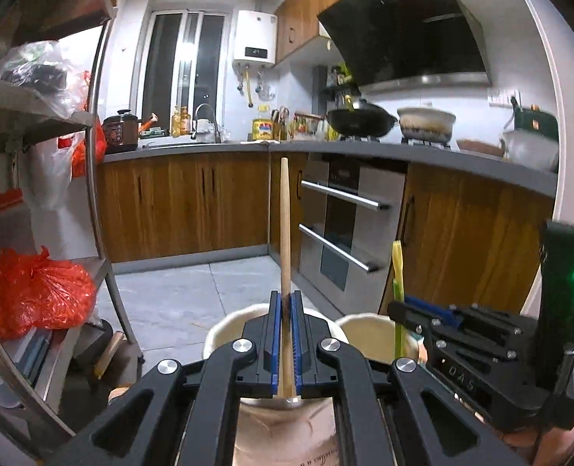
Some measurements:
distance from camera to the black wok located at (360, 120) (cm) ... 98.8
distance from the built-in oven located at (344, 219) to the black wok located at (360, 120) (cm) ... 49.7
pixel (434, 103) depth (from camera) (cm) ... 92.3
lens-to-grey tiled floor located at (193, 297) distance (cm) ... 119.2
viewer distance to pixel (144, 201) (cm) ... 124.8
